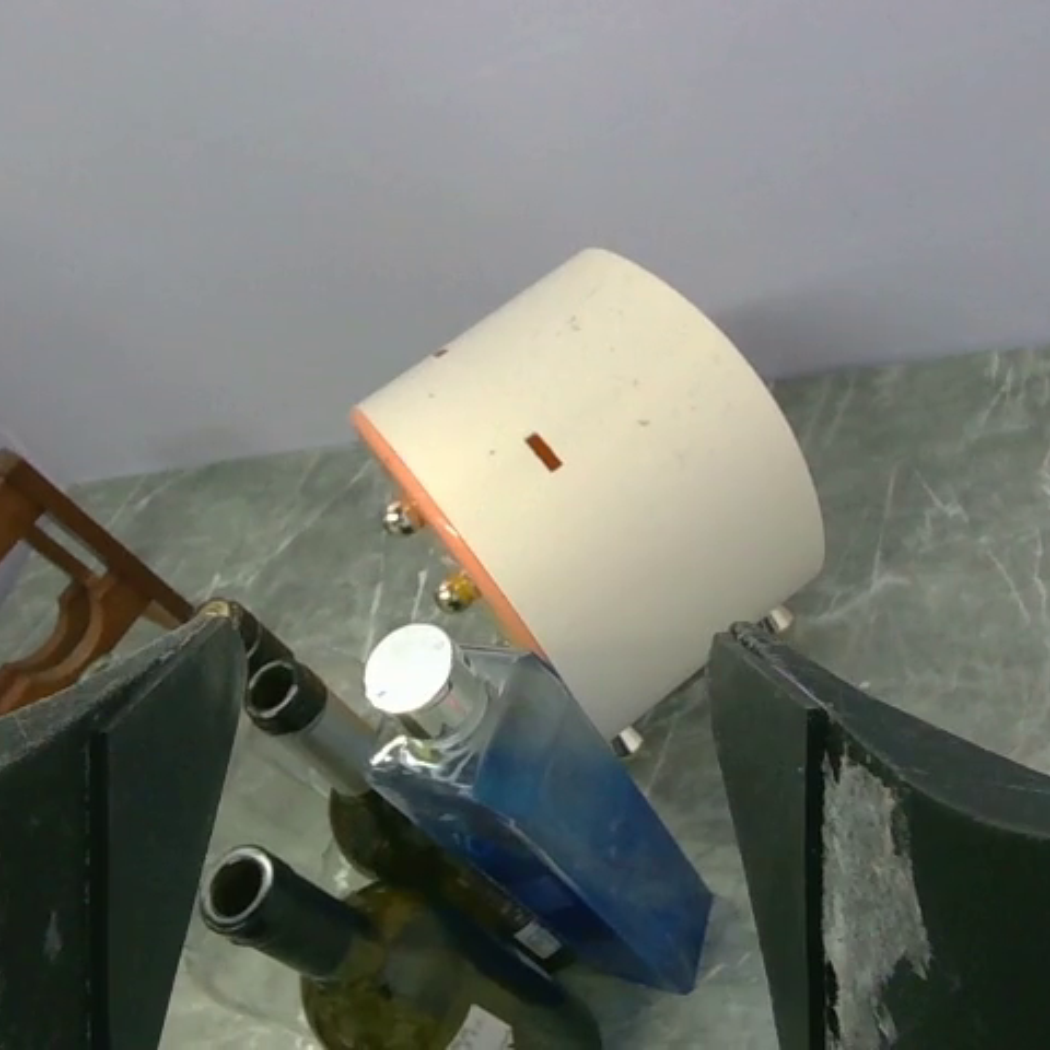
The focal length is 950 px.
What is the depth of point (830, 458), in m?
0.69
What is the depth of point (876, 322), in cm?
69.7
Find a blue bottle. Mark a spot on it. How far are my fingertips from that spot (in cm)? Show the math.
Where the fingertips would meet: at (474, 640), depth ~ 14.9 cm
Blue bottle: at (504, 777), depth ~ 33.1 cm
Ahead = object depth - fingertip depth = 33.1 - 14.9 = 18.2 cm
Right of the fingertips ~ 0.3 cm
Down from the fingertips ~ 7.1 cm
Total distance = sqrt(ahead**2 + right**2 + down**2) = sqrt(18.2**2 + 0.3**2 + 7.1**2) = 19.5 cm
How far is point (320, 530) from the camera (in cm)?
85.4
